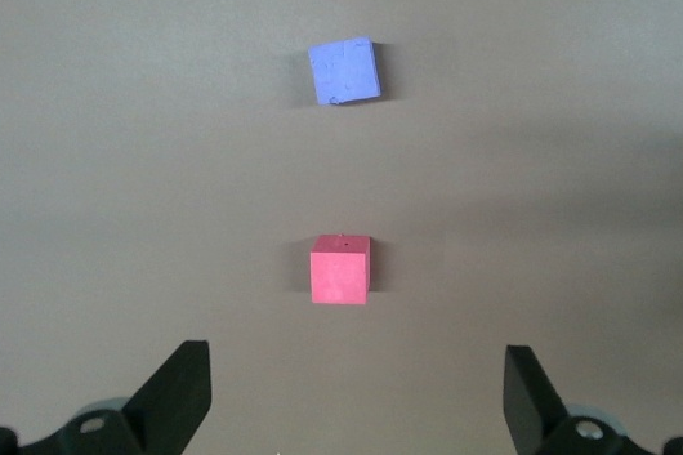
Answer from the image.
Looking at the purple-blue block at x=343, y=66, you'd find the gripper off to the right in this shot.
For the red-pink block at x=340, y=257 versus the purple-blue block at x=343, y=66 in the camera frame, the vertical direction is down.
In the image, the sideways direction away from the red-pink block at x=340, y=257 for the gripper is right.
